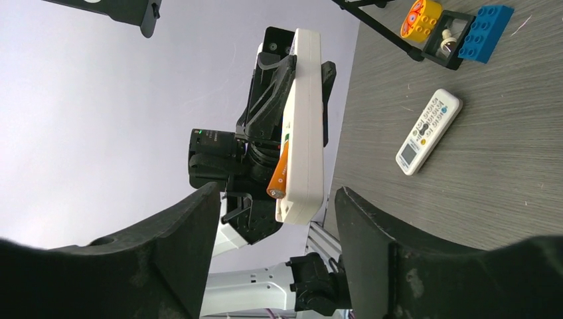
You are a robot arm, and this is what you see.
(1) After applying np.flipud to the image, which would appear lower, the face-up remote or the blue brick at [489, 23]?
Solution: The blue brick
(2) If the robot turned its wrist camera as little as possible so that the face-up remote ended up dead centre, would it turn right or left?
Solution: Right
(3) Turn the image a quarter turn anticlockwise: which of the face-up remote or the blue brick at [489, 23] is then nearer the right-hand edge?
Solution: The face-up remote
